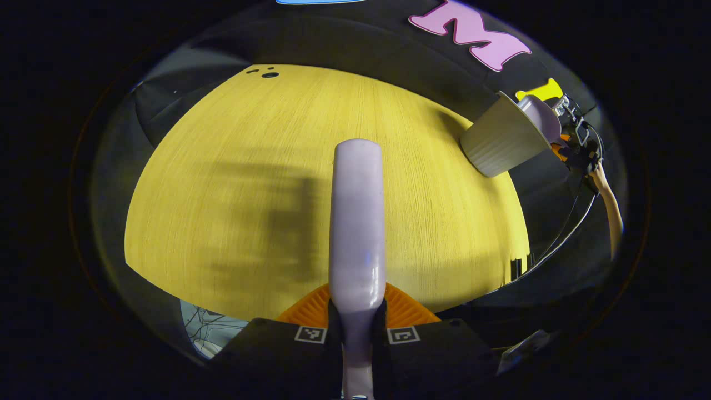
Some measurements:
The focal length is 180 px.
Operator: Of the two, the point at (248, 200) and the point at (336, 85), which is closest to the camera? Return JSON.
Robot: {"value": "point at (248, 200)"}
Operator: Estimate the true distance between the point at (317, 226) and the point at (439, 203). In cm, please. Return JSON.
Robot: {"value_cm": 23.2}
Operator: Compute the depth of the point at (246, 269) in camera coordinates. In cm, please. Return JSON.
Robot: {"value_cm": 18.2}
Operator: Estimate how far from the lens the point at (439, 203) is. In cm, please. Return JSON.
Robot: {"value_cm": 31.6}
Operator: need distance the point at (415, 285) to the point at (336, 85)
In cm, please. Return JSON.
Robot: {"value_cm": 55.5}
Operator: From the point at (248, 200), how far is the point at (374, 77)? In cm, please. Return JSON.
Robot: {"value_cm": 58.0}
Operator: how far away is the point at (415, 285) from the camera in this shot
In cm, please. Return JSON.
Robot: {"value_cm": 23.8}
